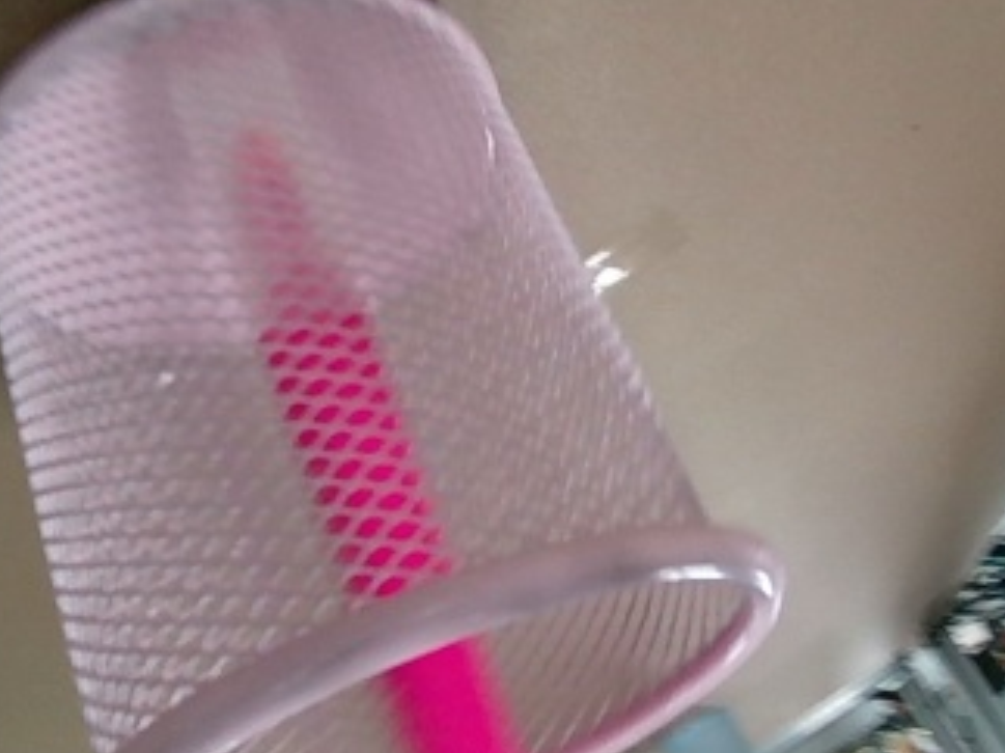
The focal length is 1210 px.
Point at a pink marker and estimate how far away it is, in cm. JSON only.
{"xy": [378, 558], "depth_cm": 14.0}
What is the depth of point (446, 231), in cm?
16.0
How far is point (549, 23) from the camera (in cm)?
20.8
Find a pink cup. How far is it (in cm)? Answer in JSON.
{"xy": [157, 287], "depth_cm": 14.8}
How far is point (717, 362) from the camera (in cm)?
38.9
